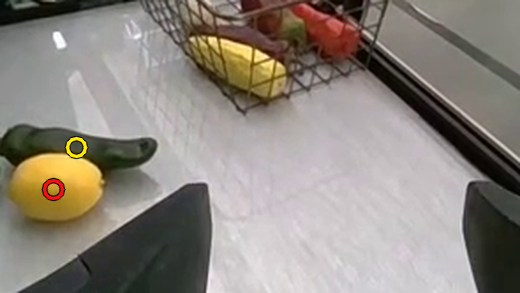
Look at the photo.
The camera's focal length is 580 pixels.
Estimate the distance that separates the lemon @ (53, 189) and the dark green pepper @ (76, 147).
5.2 cm
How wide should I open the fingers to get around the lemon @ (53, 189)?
7.0 cm
